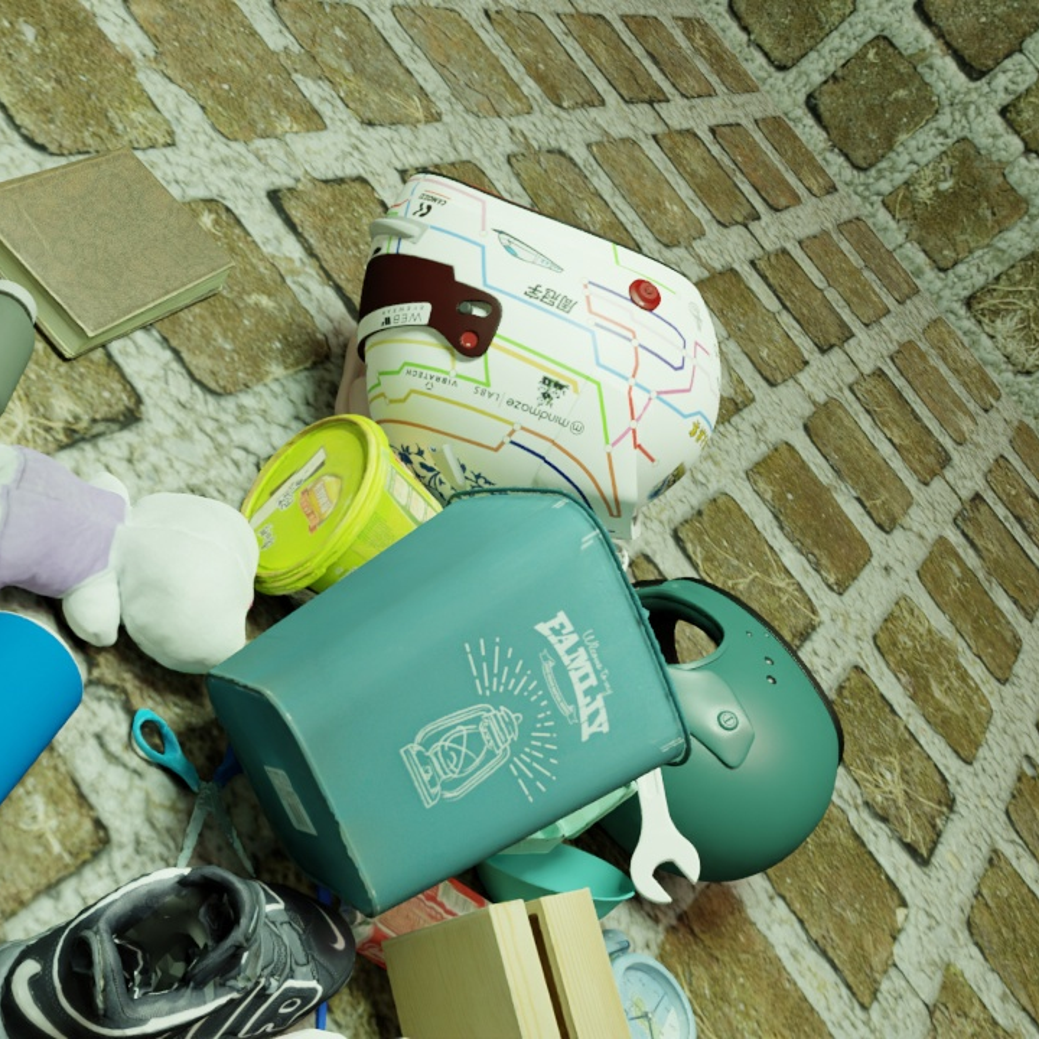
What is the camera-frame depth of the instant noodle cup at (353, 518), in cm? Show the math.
Edge pixels: (255, 589), (417, 478)
Real span across the line of sight: about 14.3 cm
Span in the image = sqrt((417 - 255)^2 + (589 - 478)^2) = 196 px
Focal length: about 1320 px
Depth = focal length * real span / span in the image = 1320 * 14.3 / 196 = 96.3 cm
